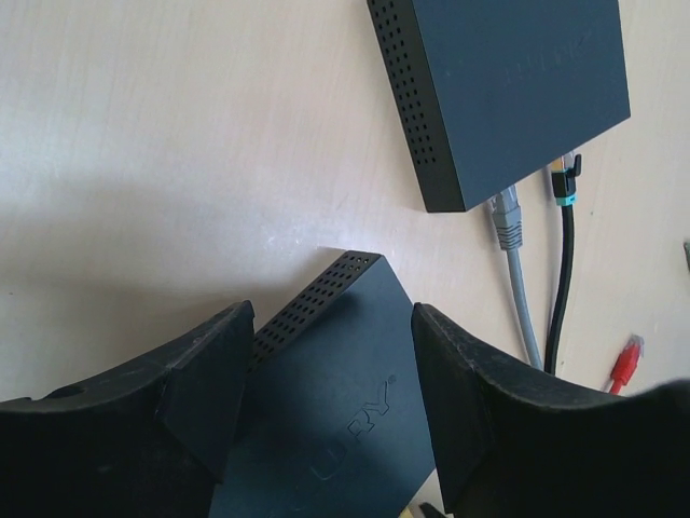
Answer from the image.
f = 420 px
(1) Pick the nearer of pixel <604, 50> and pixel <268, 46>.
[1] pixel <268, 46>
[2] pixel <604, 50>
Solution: 1
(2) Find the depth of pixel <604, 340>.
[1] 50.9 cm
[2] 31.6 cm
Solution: 2
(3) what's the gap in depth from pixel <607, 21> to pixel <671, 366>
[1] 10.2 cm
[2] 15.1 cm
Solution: 2
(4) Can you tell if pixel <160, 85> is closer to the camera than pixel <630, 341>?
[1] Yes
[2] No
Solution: 1
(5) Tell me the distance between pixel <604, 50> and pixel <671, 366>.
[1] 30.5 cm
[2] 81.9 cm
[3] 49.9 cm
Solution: 1
